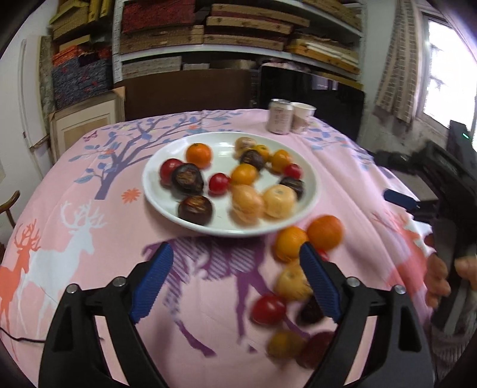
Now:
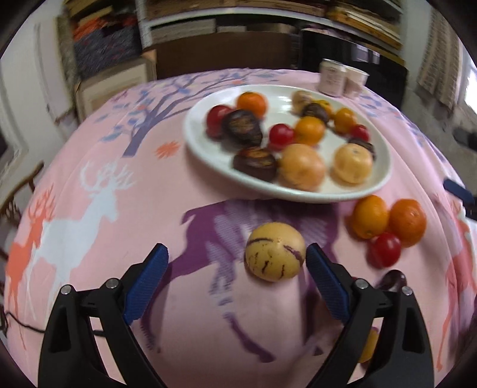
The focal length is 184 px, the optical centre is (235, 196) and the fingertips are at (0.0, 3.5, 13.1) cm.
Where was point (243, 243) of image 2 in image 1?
[187, 270]
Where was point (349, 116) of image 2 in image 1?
[284, 157]
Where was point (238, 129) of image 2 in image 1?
[183, 180]
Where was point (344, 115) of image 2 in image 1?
[279, 157]
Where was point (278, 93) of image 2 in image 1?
[224, 139]
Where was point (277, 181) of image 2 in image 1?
[212, 222]
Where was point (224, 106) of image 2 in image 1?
[174, 159]
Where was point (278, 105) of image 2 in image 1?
[224, 150]
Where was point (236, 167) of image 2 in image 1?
[179, 213]
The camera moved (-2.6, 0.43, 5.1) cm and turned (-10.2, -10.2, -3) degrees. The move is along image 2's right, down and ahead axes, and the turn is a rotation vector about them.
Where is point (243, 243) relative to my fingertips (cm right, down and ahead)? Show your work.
In image 1: (187, 270)
Lens distortion: too large to triangulate
Depth by eye ≈ 13.8 cm
Right of the camera = (x - centre x) × depth / focal length = (243 - 235) × 13.8 / 184 = 0.6 cm
Down from the camera = (y - centre y) × depth / focal length = (243 - 196) × 13.8 / 184 = 3.5 cm
Offset = (right, down, depth) - fingertips = (0.6, 3.5, 13.8) - (0.0, 3.5, 13.1) = (0.6, 0.0, 0.7) cm
Would the fingertips close on that exact spot? maybe
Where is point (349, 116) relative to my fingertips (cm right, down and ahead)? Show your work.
In image 1: (284, 157)
Lens distortion: too large to triangulate
Depth by eye ≈ 19.8 cm
Right of the camera ≈ 15.6 cm
Down from the camera ≈ -11.0 cm
Offset = (right, down, depth) - fingertips = (15.6, -11.0, 19.8) - (0.0, 3.5, 13.1) = (15.6, -14.5, 6.7) cm
Would the fingertips close on that exact spot? no
